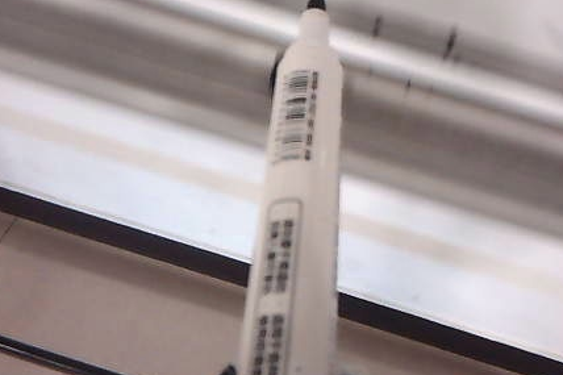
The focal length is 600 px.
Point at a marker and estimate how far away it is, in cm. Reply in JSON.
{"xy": [288, 342], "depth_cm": 9.2}
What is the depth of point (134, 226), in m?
1.176
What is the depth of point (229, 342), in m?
1.180
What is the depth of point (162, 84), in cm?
28.9
